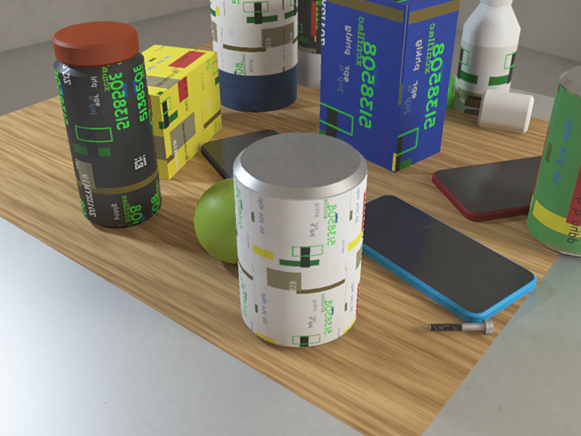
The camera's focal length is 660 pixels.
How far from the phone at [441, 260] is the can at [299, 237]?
0.148 metres
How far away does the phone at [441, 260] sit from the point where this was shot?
0.456 metres
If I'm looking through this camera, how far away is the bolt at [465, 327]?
0.402 metres
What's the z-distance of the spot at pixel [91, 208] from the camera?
0.494 metres
